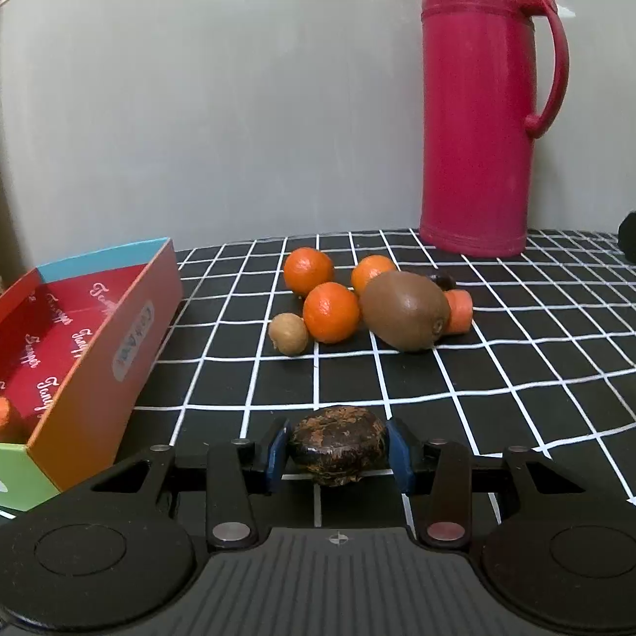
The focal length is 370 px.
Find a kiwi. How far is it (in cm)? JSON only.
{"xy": [405, 311], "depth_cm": 22.0}
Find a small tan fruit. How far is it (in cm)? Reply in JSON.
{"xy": [289, 334], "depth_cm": 23.2}
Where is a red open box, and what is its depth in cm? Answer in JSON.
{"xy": [108, 336], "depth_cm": 17.3}
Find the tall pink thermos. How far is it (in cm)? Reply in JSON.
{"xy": [479, 127], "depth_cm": 30.3}
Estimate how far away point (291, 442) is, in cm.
13.5
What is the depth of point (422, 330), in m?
0.222
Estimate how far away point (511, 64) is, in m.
0.256
